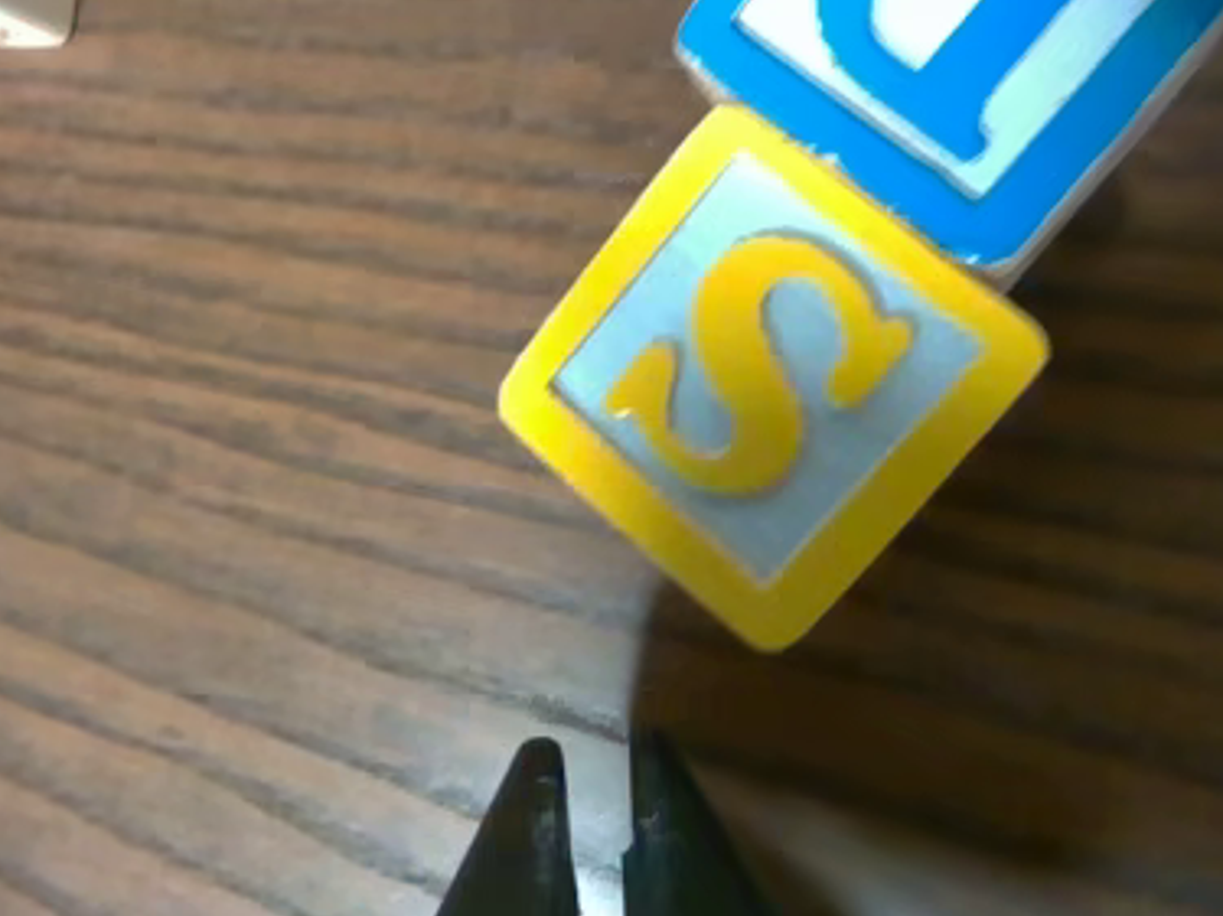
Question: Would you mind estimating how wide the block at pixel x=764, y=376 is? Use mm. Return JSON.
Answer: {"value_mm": 30}

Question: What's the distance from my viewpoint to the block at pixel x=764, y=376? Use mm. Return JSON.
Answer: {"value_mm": 76}

